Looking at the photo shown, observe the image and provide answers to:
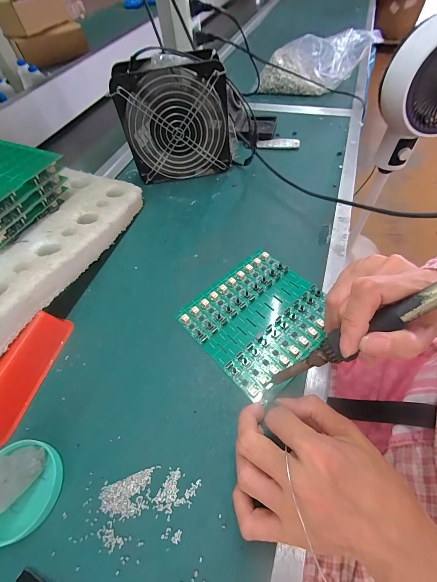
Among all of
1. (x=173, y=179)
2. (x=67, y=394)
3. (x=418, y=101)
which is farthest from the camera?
(x=418, y=101)

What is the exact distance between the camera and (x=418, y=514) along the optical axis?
166 millimetres

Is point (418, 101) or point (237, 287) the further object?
point (418, 101)

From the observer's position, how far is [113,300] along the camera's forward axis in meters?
0.32

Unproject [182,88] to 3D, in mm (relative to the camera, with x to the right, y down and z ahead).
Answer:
(-47, -264, 350)

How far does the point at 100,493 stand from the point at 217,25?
0.71 metres

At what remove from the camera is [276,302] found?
0.973 feet

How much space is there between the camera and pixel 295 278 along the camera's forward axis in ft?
1.02

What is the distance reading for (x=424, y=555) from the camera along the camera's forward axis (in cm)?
15.7

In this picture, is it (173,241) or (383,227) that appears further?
(383,227)

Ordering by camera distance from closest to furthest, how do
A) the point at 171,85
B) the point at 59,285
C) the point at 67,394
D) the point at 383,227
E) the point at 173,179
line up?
the point at 67,394, the point at 59,285, the point at 171,85, the point at 173,179, the point at 383,227

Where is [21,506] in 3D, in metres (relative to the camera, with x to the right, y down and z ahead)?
(-0.154, 0.168, 0.210)

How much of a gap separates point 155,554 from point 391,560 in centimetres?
15.3

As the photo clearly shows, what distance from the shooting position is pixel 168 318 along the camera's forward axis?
0.987 ft

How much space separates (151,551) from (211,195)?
1.342ft

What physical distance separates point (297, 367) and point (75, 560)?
0.695ft

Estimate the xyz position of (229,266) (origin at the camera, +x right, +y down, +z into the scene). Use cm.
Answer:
(1.4, -3.0, 33.9)

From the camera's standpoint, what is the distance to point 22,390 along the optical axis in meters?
0.25

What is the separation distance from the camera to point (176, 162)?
426 millimetres

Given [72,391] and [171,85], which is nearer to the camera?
[72,391]

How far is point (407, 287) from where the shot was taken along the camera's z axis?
0.17 meters

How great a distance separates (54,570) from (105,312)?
8.32 inches

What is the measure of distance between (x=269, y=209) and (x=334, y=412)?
0.30m
